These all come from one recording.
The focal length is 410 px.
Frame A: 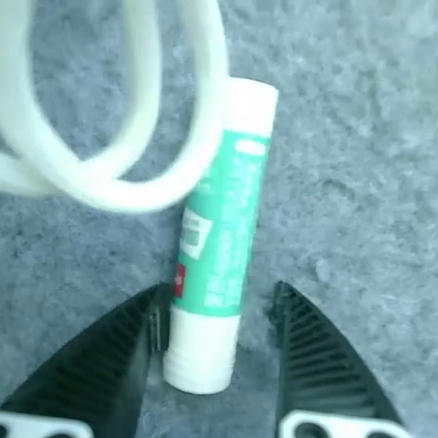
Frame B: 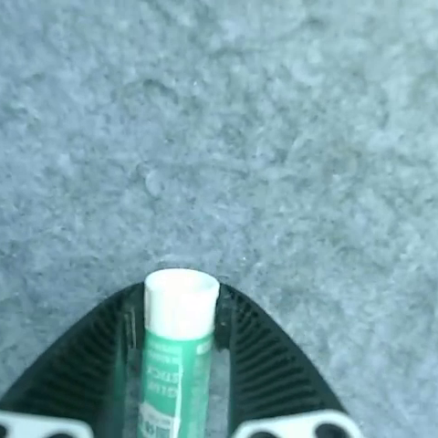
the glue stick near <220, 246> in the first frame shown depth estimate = 4.3 in.
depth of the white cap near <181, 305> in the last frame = 4.2 in.
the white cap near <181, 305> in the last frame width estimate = 0.7 in.
